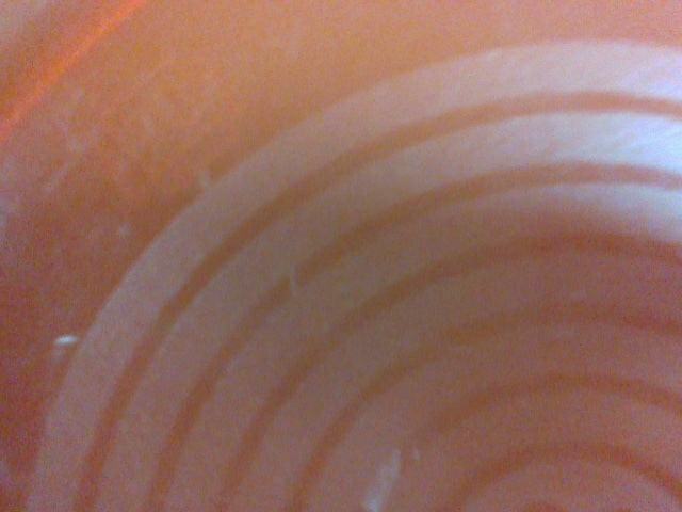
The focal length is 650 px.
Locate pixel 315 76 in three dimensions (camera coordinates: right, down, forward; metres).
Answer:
(-0.003, -0.018, 0.064)

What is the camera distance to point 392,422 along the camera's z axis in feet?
0.214

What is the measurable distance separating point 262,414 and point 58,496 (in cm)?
2.2

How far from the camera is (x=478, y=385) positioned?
0.065m

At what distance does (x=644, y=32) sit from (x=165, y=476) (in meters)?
0.064

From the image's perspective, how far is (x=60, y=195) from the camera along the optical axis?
6.5 centimetres

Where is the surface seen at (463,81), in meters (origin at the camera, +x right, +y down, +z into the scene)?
(0.012, -0.017, 0.064)

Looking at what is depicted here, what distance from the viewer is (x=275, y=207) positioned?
0.065 m

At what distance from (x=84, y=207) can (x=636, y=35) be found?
57mm

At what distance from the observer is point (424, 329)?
0.065m

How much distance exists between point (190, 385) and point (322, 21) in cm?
3.9

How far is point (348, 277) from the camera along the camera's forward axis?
65 mm

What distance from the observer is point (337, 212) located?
65mm

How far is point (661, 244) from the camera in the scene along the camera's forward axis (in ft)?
0.211

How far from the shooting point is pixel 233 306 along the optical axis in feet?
0.213

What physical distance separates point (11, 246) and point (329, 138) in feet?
0.111

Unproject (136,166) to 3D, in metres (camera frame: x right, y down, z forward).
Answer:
(-0.021, -0.009, 0.065)

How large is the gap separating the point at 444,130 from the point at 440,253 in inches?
0.48
